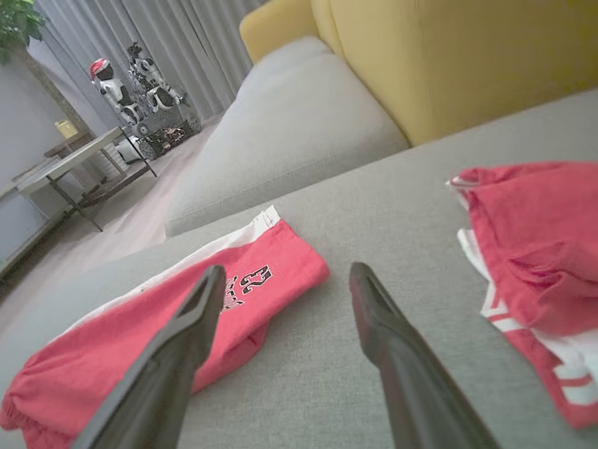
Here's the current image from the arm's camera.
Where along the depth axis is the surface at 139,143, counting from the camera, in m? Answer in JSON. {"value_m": 3.138}
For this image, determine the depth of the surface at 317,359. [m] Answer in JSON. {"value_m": 0.208}
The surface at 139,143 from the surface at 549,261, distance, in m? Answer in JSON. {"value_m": 3.566}
